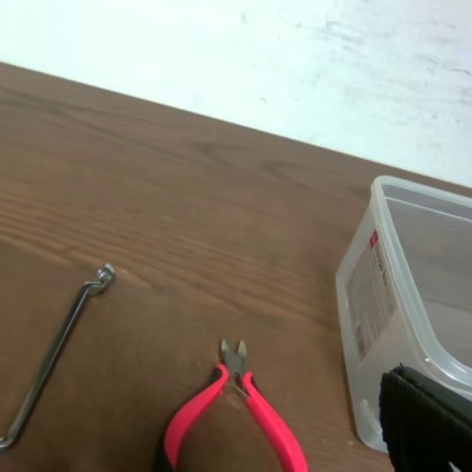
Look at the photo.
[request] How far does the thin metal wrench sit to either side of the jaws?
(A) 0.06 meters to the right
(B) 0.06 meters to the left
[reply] (B) 0.06 meters to the left
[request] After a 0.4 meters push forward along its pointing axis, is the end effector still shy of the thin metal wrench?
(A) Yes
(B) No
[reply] (B) No
